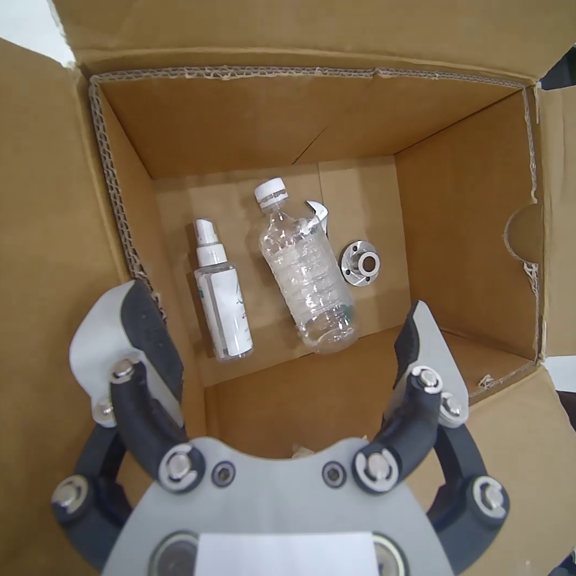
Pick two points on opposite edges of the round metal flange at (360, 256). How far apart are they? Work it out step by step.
Actual span ≈ 5.4 cm
Opposite edges: (360, 240), (360, 286)
Span in the image = 286 - 240 = 46 px
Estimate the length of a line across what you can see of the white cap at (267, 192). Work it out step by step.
Actual span ≈ 2.9 cm
Opposite edges: (256, 198), (284, 186)
Span in the image = √((284 - 256)² + (198 - 186)²) = 30 px
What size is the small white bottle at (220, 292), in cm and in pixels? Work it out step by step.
Actual span ≈ 13.5 cm
Opposite edges: (201, 219), (237, 358)
Span in the image = √((237 - 201)² + (358 - 219)²) = 144 px
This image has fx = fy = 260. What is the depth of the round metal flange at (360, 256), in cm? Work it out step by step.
Distance = focal length · actual span / span in the image = 260 · 5.4 / 46 = 30.5 cm
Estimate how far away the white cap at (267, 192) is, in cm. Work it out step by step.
Distance = focal length · actual span / span in the image = 260 · 2.9 / 30 = 25.1 cm
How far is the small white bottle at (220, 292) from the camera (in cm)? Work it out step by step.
Distance = focal length · actual span / span in the image = 260 · 13.5 / 144 = 24.4 cm
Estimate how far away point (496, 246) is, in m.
0.232
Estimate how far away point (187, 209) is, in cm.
25.0
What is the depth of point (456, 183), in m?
0.253
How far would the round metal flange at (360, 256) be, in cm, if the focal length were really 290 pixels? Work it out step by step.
Distance = focal length · actual span / span in the image = 290 · 5.4 / 46 = 34.0 cm
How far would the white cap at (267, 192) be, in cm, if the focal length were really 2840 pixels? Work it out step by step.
Distance = focal length · actual span / span in the image = 2840 · 2.9 / 30 = 274.5 cm
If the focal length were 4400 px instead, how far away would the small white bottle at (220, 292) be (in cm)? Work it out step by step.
Distance = focal length · actual span / span in the image = 4400 · 13.5 / 144 = 412.5 cm
